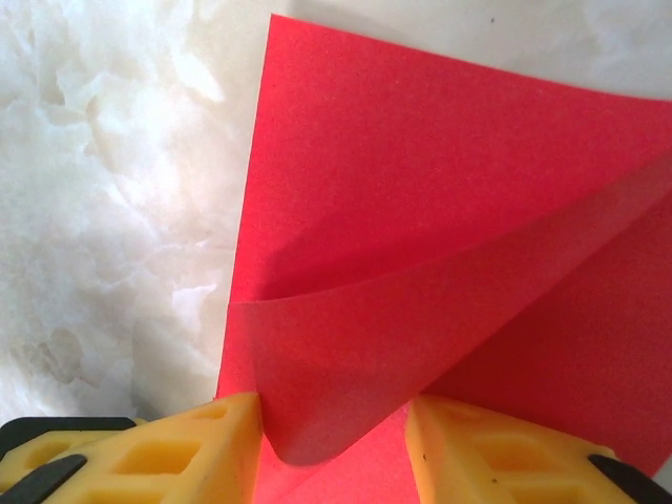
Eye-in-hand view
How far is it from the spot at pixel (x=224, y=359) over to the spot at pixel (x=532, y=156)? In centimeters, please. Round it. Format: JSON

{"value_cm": 9}

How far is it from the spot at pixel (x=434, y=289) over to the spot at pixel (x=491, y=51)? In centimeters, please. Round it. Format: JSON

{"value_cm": 4}

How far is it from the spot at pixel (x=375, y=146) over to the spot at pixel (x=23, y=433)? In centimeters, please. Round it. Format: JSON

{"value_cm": 14}

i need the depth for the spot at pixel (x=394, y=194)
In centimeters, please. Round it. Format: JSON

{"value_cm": 8}

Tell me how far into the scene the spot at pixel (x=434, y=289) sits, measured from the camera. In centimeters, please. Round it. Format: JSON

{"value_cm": 8}

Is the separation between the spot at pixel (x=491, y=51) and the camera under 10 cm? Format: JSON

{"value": true}

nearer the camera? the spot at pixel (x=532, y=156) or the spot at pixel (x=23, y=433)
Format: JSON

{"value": "spot at pixel (x=532, y=156)"}

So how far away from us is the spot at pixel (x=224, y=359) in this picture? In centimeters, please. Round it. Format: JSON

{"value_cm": 12}

